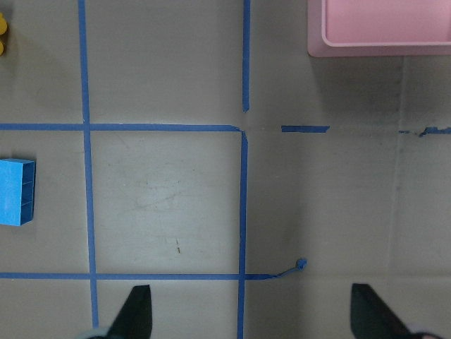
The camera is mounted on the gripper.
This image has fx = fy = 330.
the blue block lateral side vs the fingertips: left
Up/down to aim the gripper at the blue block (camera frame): up
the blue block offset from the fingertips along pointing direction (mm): 315
